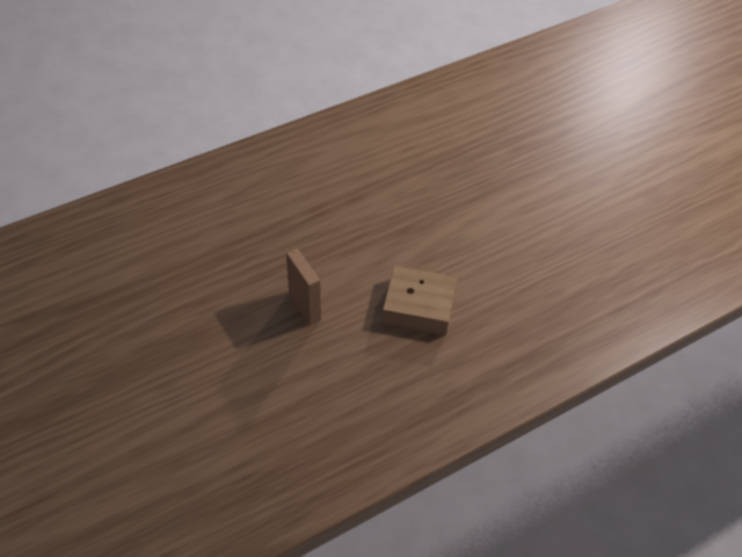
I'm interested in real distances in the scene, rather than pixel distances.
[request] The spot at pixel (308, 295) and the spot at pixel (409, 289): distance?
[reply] 4.8 inches
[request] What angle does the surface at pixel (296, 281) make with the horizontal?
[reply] 90°
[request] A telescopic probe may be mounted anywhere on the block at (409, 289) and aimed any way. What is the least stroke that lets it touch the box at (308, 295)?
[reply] 2.7 inches
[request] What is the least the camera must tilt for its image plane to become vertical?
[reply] 52°
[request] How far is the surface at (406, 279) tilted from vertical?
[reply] 90°
